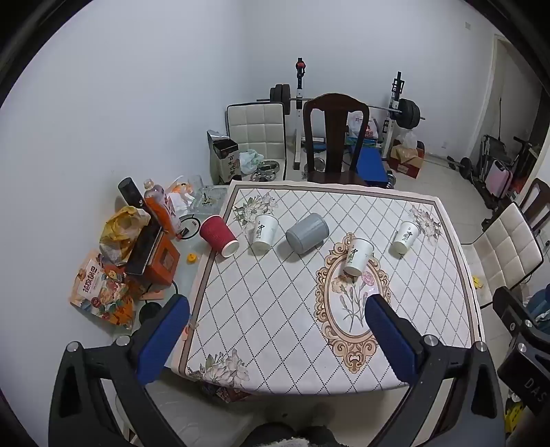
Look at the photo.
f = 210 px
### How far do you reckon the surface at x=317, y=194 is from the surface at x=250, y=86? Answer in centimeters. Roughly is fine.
My estimate is 175 centimetres.

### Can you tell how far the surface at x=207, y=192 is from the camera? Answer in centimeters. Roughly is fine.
Somewhere near 80 centimetres.

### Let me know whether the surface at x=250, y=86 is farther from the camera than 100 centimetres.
yes

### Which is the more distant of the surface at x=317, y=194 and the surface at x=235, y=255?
Probably the surface at x=317, y=194.

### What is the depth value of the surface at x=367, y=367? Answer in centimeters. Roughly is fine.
Around 40 centimetres.

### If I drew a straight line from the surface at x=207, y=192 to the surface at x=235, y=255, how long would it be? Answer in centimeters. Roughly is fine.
Roughly 32 centimetres.

